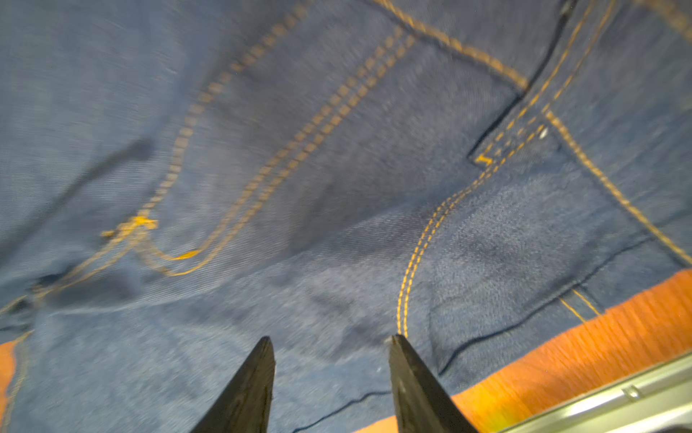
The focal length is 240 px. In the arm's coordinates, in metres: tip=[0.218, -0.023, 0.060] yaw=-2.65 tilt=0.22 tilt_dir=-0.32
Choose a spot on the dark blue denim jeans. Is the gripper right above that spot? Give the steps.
Dark blue denim jeans: at (328, 175)
Going straight down, the gripper lands at: (341, 281)
Error right in the image ≈ -0.005 m
Error up in the image ≈ 0.059 m
Image right, in the arm's axes = (cos(yaw), sin(yaw)) = (cos(-2.65), sin(-2.65)) = (-0.882, -0.472)
Image up, in the arm's axes = (-sin(yaw), cos(yaw)) = (0.472, -0.882)
Move = error right × image right + error up × image up = -0.005 × (-0.882, -0.472) + 0.059 × (0.472, -0.882) = (0.032, -0.050) m
New position = tip + move = (0.218, -0.023) + (0.032, -0.050) = (0.250, -0.073) m
Distance to move = √(0.032² + (-0.050)²) = 0.059 m
Lined up (within 0.02 m)? 0.059 ≥ 0.02, so no
